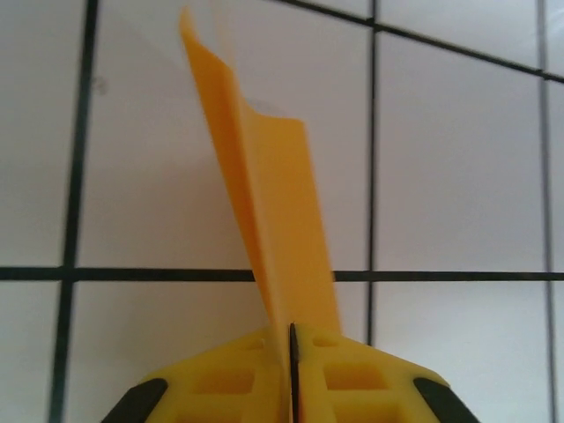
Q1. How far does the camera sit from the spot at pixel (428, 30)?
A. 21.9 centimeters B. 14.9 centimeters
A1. B.

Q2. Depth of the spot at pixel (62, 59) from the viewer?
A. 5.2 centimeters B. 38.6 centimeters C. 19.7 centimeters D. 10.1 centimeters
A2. D.

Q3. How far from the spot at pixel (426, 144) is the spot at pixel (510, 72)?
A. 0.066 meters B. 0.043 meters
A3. A.

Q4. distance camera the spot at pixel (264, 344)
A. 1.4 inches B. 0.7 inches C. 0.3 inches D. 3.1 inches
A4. D.

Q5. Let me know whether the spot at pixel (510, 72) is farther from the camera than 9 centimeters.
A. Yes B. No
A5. A.

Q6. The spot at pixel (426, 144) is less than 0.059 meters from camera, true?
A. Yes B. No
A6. B.

